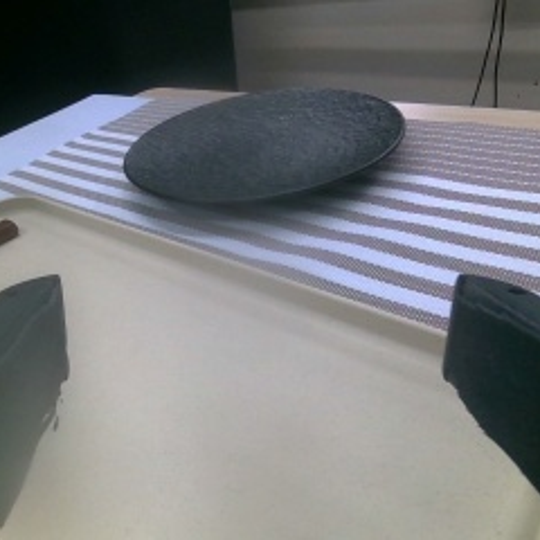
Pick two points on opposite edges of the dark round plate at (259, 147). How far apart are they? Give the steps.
Physical size ≈ 20.0 cm
Opposite edges: (124, 169), (404, 122)
Size in the image = √((404 - 124)² + (169 - 122)²) = 284 px
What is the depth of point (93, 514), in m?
0.167
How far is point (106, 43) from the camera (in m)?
1.017
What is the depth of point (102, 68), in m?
1.021
